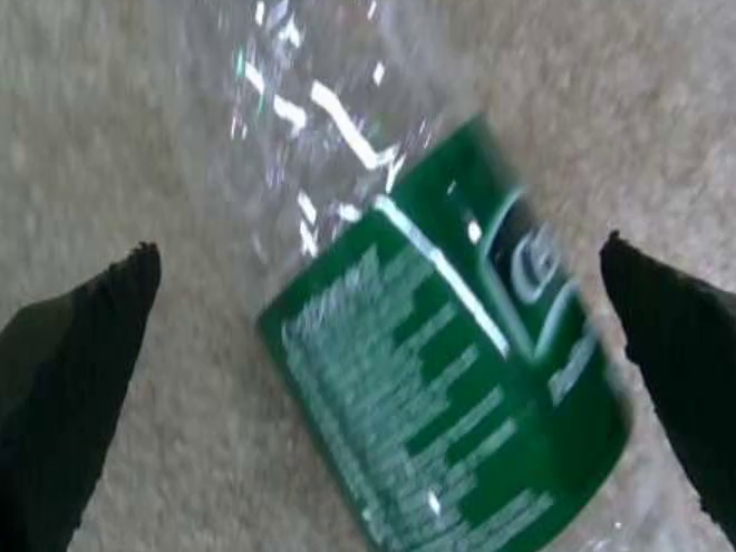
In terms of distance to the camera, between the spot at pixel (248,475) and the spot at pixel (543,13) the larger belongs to the spot at pixel (543,13).
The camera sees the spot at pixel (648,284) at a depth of 10.9 cm.
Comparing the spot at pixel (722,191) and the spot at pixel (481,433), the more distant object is the spot at pixel (722,191).
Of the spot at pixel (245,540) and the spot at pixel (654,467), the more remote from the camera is the spot at pixel (654,467).
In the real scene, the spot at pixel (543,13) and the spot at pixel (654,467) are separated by 9.8 cm, point to point.
